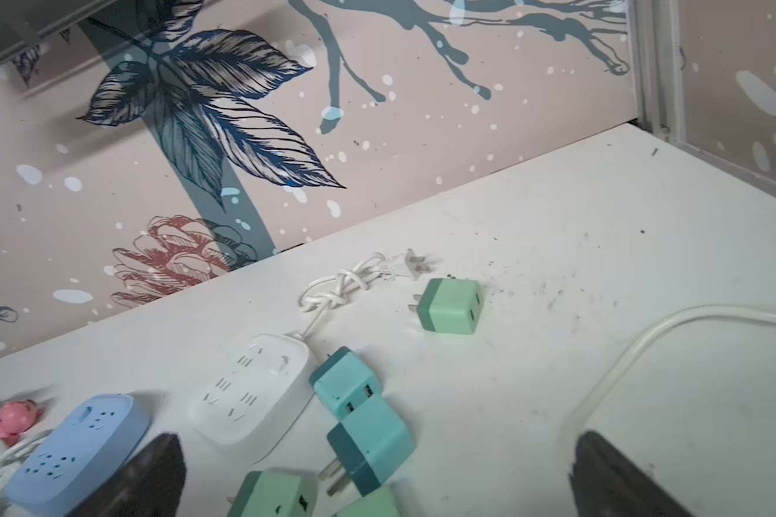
**Lowering the maximum range of a depth filter until one of the white power strip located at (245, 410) or the pink plug located at (19, 415) is dropped, which goes first?
(a) the white power strip (b) the pink plug**
b

**Cropping steadily from the right border, which object starts losing pixels first: the pink plug located at (19, 415) or the green plug located at (447, 308)?
(a) the green plug (b) the pink plug**
a

**If you cropped rows off the bottom of the photo one at a time, which of the pink plug located at (19, 415) or the green plug located at (447, 308) would disappear first?
(a) the green plug (b) the pink plug**
b

**Counting pixel rows from the top of the image, which of the pink plug located at (19, 415) or the green plug located at (447, 308) has the higher row index?
(a) the green plug (b) the pink plug**
b

**Which vertical line of a 3x3 composition grid lies closer to the white power strip: right or left?
(a) left (b) right**
a

**Using a depth slice that isolates whichever of the pink plug located at (19, 415) and the white power strip is nearer, would the slice exclude the white power strip?
(a) yes (b) no**
b

